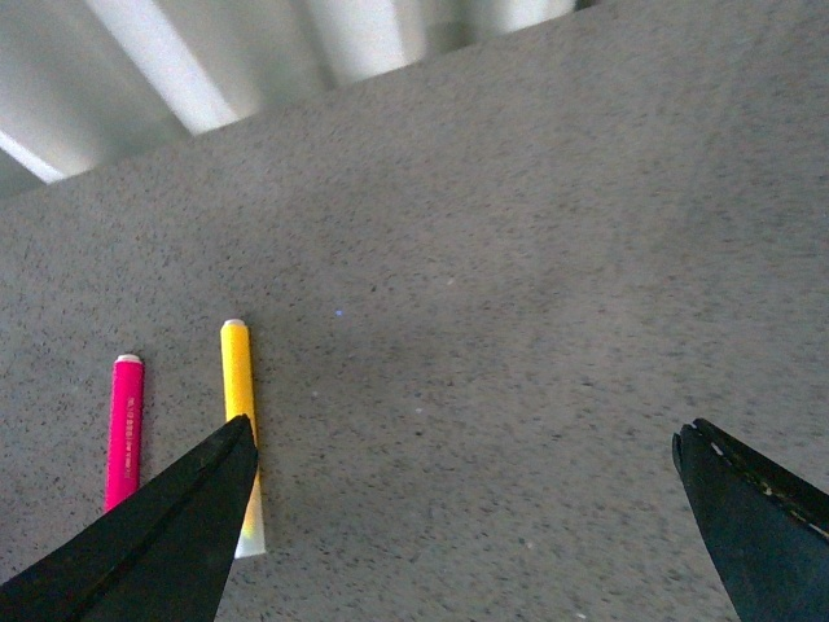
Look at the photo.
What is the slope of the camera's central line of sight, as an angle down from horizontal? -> about 62 degrees
